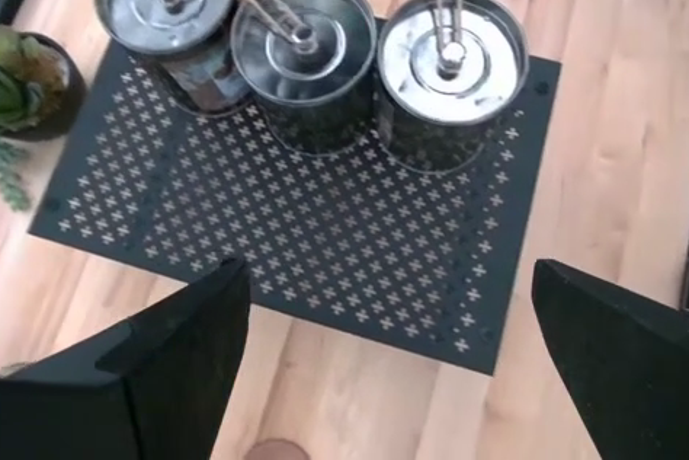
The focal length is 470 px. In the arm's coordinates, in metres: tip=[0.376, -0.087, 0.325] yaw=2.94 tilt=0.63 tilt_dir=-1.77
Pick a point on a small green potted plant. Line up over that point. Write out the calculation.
Small green potted plant: pixel (6, 90)
Going straight down, the gripper lands at: (372, 318)
Gap right in the picture ≈ -0.300 m
Gap up in the picture ≈ 0.185 m
Picture right, in the arm's axes = (cos(yaw), sin(yaw)) = (cos(2.94), sin(2.94)) = (-0.980, 0.200)
Picture up, in the arm's axes = (-sin(yaw), cos(yaw)) = (-0.200, -0.980)
Move = gap right × picture right + gap up × picture up = -0.300 × (-0.980, 0.200) + 0.185 × (-0.200, -0.980) = (0.257, -0.241) m
Target = tip + move = (0.376, -0.087) + (0.257, -0.241) = (0.633, -0.328) m
Distance to move = √(0.257² + (-0.241)²) = 0.352 m
Already lined up (within 0.02 m)? 0.352 ≥ 0.02, so no
